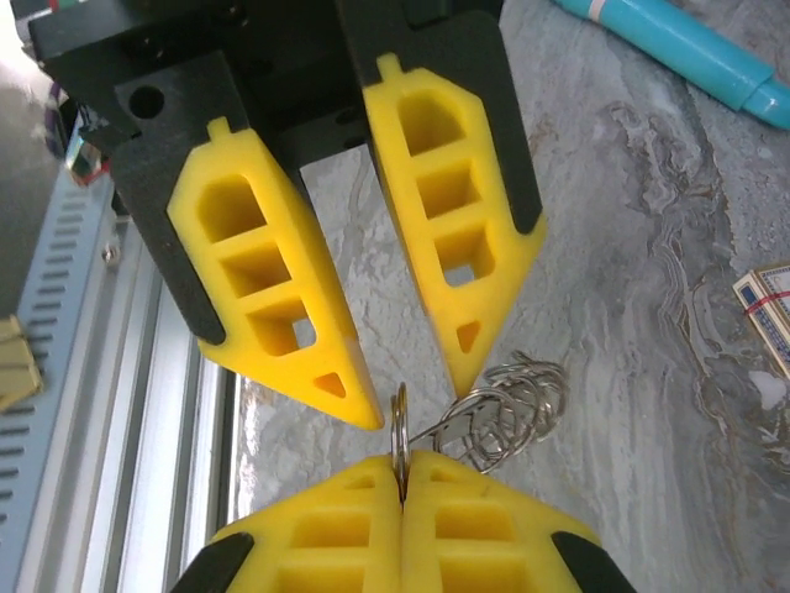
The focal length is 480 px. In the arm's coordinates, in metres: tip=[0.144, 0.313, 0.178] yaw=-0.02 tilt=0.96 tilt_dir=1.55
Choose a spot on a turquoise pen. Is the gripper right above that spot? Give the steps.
Turquoise pen: pixel (709, 61)
Where the gripper would land: (401, 536)
Error right in the picture ≈ 0.227 m
Error up in the picture ≈ 0.302 m
Picture right, in the arm's axes = (cos(yaw), sin(yaw)) = (cos(-0.02), sin(-0.02)) = (1.000, -0.020)
Picture up, in the arm's axes = (-sin(yaw), cos(yaw)) = (0.020, 1.000)
Move = error right × picture right + error up × picture up = 0.227 × (1.000, -0.020) + 0.302 × (0.020, 1.000) = (0.233, 0.297) m
Target = tip + move = (0.144, 0.313) + (0.233, 0.297) = (0.377, 0.610) m
Distance to move = √(0.233² + 0.297²) = 0.377 m
Lined up (within 0.02 m)? 0.377 ≥ 0.02, so no
